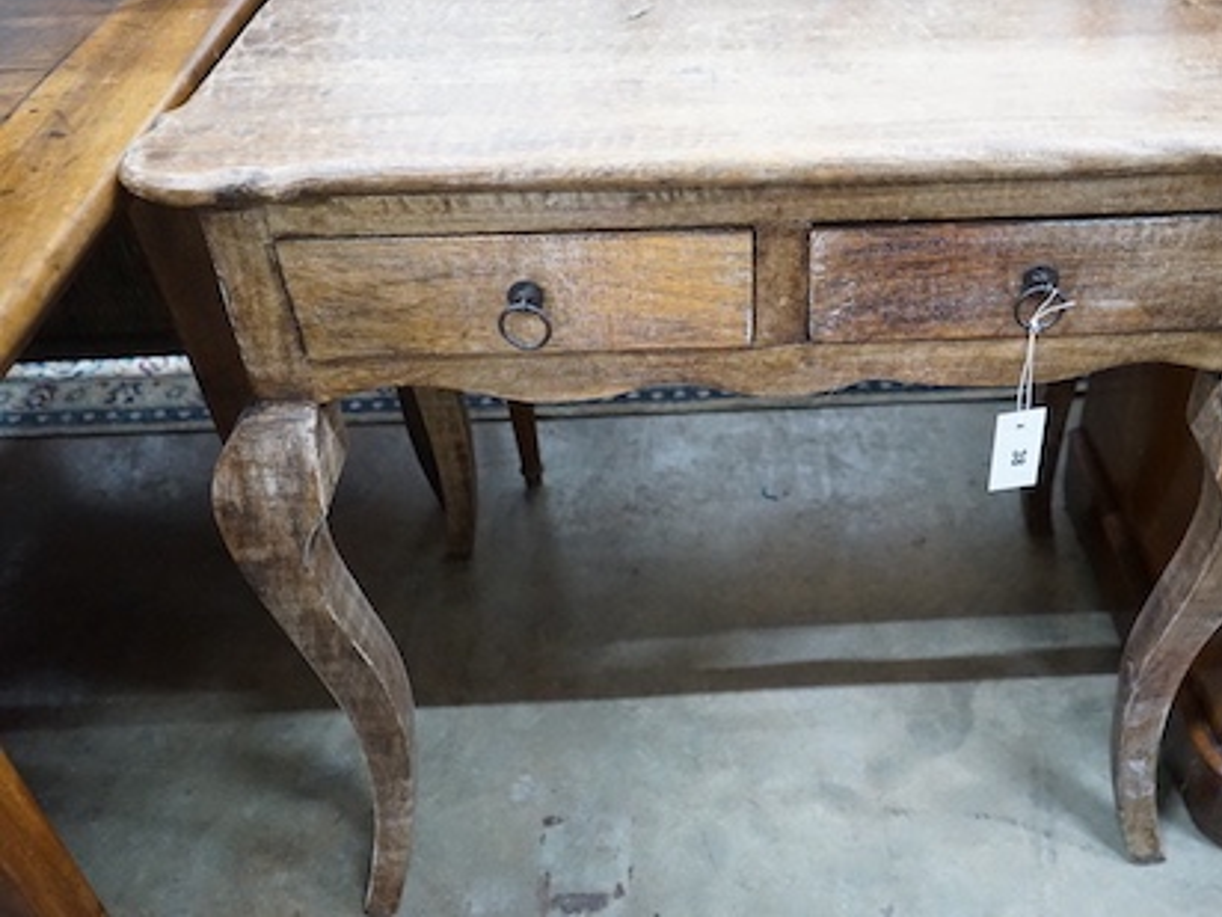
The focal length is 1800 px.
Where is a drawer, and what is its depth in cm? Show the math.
Position in the image: (484, 271)
Endpoints: (295, 295), (751, 289)
Apparent span = √((751 − 295)² + (295 − 289)²) = 456 px
Physical span ≈ 34.1 cm
Depth = focal length × physical span ÷ apparent span = 1800 × 34.1 ÷ 456 = 134.6 cm
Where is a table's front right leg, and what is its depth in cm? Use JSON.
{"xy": [1208, 571], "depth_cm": 150.2}
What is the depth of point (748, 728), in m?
1.906
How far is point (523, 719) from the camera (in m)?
1.919
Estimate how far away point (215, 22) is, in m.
1.539
